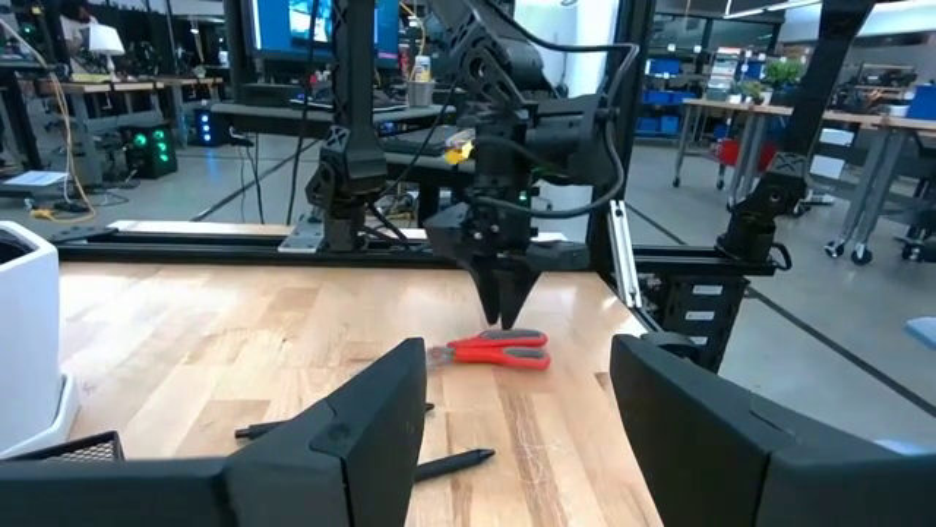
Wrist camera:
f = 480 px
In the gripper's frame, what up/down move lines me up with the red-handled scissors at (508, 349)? 17.2 cm down
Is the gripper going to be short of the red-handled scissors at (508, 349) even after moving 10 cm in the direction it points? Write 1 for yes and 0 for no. 1
